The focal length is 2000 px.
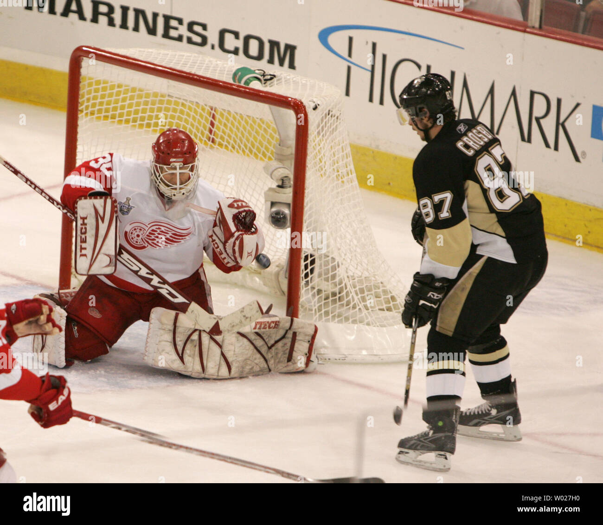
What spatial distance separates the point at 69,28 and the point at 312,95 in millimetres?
5961

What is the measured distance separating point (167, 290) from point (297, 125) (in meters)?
0.80

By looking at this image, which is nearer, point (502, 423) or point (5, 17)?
point (502, 423)

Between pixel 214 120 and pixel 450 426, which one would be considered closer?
pixel 450 426

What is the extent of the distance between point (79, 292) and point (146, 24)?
6.19m

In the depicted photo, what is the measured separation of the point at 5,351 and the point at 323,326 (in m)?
3.66

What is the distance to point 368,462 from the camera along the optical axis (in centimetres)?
638

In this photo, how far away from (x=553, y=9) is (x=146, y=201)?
4169mm

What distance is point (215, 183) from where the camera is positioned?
31.5 feet

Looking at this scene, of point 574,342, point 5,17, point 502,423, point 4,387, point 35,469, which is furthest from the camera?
point 5,17

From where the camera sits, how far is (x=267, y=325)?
7.60m

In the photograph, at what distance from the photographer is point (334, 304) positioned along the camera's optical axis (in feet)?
28.0

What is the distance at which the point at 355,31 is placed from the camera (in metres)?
12.2

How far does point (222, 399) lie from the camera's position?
23.7 feet

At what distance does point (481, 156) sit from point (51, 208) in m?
5.40

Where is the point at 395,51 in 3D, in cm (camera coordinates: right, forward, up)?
(56, 1191, 126)

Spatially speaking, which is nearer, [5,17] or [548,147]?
[548,147]

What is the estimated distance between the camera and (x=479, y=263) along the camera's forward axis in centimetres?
631

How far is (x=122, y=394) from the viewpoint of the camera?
279 inches

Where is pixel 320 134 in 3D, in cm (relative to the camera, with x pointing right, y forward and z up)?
(8, 851, 54)

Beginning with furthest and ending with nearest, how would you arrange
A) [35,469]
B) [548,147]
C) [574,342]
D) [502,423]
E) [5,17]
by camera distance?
[5,17], [548,147], [574,342], [502,423], [35,469]

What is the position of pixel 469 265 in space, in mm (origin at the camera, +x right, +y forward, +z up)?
(532, 6340, -10)

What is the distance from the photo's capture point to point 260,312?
7.54 metres
